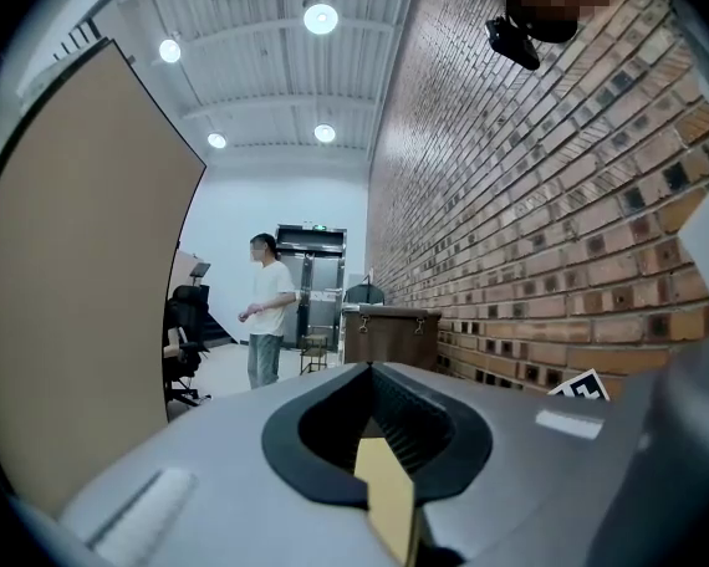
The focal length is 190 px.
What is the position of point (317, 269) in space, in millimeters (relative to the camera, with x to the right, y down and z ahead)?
(-912, -352, 4606)

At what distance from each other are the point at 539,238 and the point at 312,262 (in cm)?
453.0

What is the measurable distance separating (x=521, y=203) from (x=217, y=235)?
5730mm

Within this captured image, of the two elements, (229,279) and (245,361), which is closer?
(245,361)

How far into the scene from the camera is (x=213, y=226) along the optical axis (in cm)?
428.1

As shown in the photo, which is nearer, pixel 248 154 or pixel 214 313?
pixel 214 313

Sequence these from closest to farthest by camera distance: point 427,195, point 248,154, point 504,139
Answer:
point 504,139, point 427,195, point 248,154

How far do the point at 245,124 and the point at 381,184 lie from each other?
4459 millimetres

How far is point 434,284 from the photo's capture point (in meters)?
1.01

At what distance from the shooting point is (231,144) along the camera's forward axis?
14.653 ft

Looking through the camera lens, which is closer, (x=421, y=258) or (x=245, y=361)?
(x=421, y=258)

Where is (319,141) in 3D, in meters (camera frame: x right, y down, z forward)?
(-1.103, -4.177, 4.668)

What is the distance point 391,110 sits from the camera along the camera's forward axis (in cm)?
239.5

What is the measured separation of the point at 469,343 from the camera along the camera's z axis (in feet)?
2.17

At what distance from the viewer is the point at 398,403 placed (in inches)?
3.29

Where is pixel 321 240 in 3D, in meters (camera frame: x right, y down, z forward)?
(-0.851, -1.097, 4.704)

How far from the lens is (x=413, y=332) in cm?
71.7

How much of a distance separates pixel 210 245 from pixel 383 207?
14.632ft

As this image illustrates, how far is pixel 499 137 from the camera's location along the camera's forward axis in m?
0.46

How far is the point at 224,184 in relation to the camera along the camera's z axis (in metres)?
4.47

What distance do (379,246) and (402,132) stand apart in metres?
1.59

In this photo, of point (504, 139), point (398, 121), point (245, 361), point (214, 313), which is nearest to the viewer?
point (504, 139)

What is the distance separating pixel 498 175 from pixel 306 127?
5.64 metres
